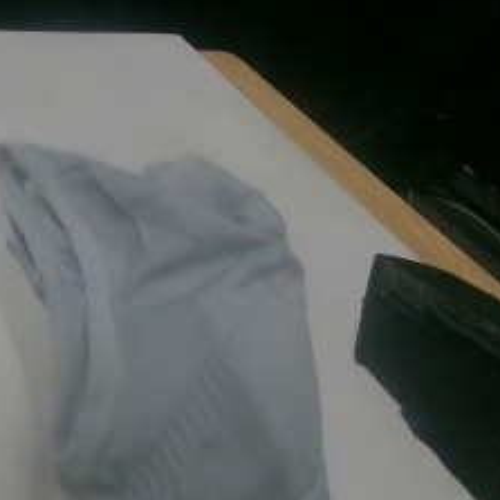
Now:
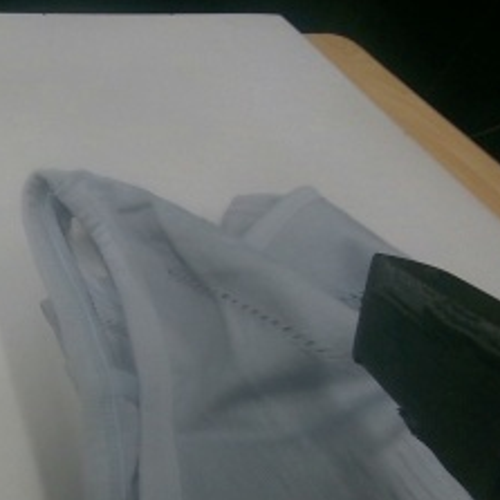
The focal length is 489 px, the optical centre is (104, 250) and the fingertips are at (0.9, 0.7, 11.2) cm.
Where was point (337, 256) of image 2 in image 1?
[213, 195]
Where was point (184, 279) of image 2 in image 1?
[110, 211]
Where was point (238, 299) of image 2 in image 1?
[147, 216]
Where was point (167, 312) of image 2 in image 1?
[100, 238]
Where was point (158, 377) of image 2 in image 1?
[97, 277]
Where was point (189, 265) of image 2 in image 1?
[113, 200]
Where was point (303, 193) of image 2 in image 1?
[191, 156]
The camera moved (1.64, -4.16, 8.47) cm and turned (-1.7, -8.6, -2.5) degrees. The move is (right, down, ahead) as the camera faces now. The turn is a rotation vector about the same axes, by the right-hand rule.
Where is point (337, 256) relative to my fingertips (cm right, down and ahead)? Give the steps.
Match in image 1: (213, 195)
Lens distortion: small
With the camera's turn undone = (213, 195) rotated by (1.7, 8.6, 2.5) degrees = (297, 184)
Shift in y = 184 − 256 = -72 px
Pixels from centre = 184 − 250 = -66 px
Depth = (focal length × move down − pixels from centre × move ahead) ÷ shift = (489 × (-4.16) − (-66) × 8.47) ÷ (-72) = (-2034.24 − (-559.02)) ÷ (-72) = -1475.22 ÷ (-72) = 20.5 cm
Right of the camera = (x − centre x) × depth ÷ focal length = (337 − 104) × 20.5 ÷ 489 = 9.8 cm
Down from the camera = (y − centre y) × depth ÷ focal length = (256 − 250) × 20.5 ÷ 489 = 0.3 cm
Offset = (right, down, depth) − fingertips = (9.8, 0.3, 20.5) − (0.9, 0.7, 11.2) = (8.9, -0.4, 9.3) cm
If I closed now, would that point be between the fingertips? no
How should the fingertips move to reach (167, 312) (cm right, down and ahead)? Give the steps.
Match in image 1: (100, 238)
Lens distortion: small
With the camera's turn undone = (100, 238) rotated by (1.7, 8.6, 2.5) degrees = (175, 225)
Shift in y = 225 − 312 = -87 px
Pixels from centre = 225 − 250 = -25 px
Depth = (focal length × move down − pixels from centre × move ahead) ÷ shift = (489 × (-4.16) − (-25) × 8.47) ÷ (-87) = (-2034.24 − (-211.75)) ÷ (-87) = -1822.49 ÷ (-87) = 20.9 cm
Right of the camera = (x − centre x) × depth ÷ focal length = (167 − 104) × 20.9 ÷ 489 = 2.7 cm
Down from the camera = (y − centre y) × depth ÷ focal length = (312 − 250) × 20.9 ÷ 489 = 2.6 cm
Offset = (right, down, depth) − fingertips = (2.7, 2.6, 20.9) − (0.9, 0.7, 11.2) = (1.8, 1.9, 9.7) cm
If I closed now, would that point be between the fingertips? no
